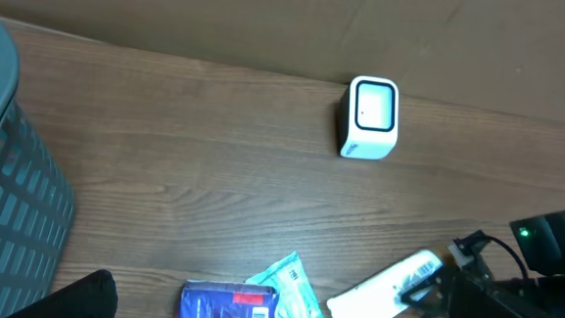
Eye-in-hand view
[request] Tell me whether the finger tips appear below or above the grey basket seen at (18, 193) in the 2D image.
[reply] below
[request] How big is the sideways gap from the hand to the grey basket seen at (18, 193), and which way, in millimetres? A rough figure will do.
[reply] left 235
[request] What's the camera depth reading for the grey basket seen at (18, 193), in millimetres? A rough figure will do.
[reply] 285
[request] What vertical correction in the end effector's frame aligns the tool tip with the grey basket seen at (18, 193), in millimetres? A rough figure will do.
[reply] down 67
